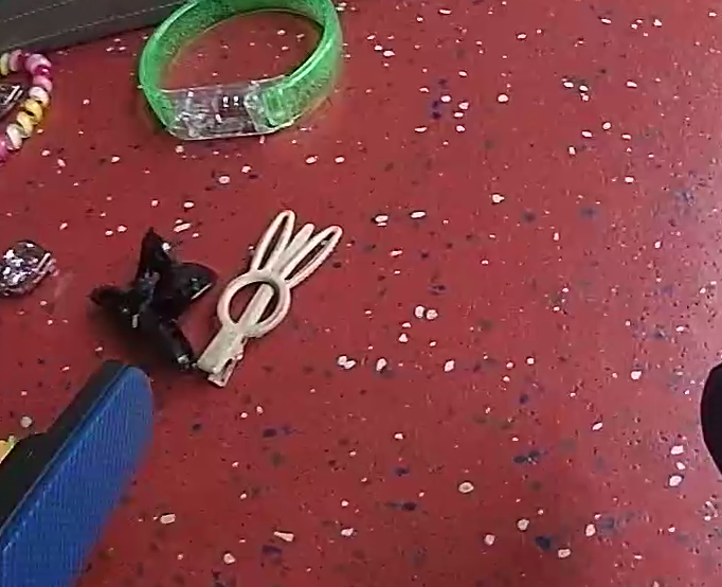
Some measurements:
Q1. how far between point 530,223 and point 704,198
Answer in cm.
A1. About 5.3 centimetres.

Q2. Please tell me the depth of point 119,304 as seen from the camera. Answer in cm.
A2. About 17.0 centimetres.

Q3. In this image, is point 235,104 over 30 centimetres away from the camera? Yes or no?
A3. No.

Q4. Tell me how far it is between point 265,437 and point 148,132. Answer in cm.
A4. About 11.9 centimetres.

